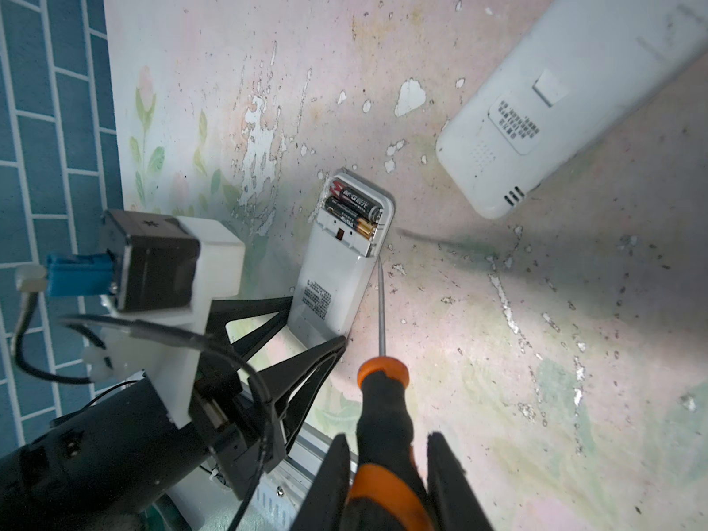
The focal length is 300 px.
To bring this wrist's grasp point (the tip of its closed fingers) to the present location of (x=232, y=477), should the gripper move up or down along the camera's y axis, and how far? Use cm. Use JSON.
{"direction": "down", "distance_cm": 4.7}

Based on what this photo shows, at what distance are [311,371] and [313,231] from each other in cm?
9.5

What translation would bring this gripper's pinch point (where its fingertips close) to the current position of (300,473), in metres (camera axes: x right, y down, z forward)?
(-0.060, 0.133, 0.195)

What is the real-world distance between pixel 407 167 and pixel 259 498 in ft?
1.199

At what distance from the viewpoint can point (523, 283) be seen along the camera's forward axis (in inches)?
5.93

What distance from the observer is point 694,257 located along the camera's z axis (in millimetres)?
108

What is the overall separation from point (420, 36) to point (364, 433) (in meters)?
0.194

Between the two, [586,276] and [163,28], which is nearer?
[586,276]

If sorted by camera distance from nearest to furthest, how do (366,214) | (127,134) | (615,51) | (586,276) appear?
(615,51), (586,276), (366,214), (127,134)

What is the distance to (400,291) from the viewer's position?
19.9 centimetres

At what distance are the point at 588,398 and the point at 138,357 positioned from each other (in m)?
0.214

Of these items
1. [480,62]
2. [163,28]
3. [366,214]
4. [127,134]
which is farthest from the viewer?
[127,134]

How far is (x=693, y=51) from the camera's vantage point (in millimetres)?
96

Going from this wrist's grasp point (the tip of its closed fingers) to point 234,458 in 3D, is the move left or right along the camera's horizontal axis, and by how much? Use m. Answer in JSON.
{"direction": "left", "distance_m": 0.069}

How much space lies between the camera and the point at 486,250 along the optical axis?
16.1cm

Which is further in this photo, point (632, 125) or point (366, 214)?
point (366, 214)

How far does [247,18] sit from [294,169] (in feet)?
0.420

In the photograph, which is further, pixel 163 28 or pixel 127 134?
pixel 127 134

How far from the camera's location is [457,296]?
0.571 feet

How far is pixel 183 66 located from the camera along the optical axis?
340mm

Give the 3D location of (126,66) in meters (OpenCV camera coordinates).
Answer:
(-0.287, -0.237, 0.427)

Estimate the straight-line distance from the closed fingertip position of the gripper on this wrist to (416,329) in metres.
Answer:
0.108

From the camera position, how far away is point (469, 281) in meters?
0.169

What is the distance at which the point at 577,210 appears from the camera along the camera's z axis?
0.435ft

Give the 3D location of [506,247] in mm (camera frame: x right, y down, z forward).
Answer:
(83, -9, 154)

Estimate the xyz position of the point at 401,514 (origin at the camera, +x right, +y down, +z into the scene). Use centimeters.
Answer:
(1.0, 4.9, 6.1)

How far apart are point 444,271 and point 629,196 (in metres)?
0.093
